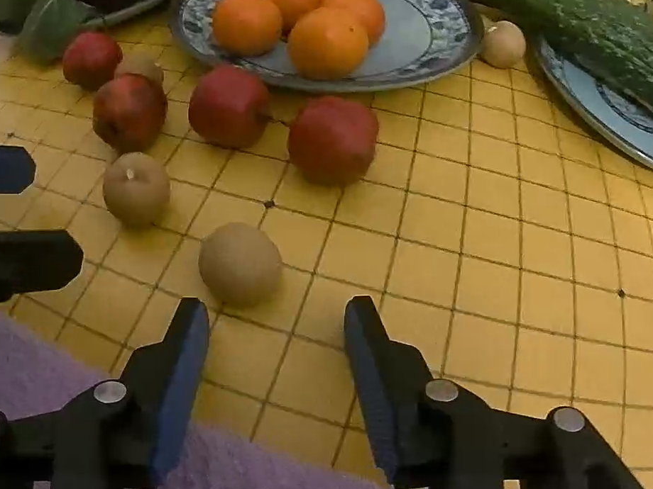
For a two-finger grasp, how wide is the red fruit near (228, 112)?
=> 3.1 cm
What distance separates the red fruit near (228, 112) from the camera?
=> 15.8 cm
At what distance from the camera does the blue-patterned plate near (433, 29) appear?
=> 22.6 cm
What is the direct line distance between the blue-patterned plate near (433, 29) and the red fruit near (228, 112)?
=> 14.2 cm
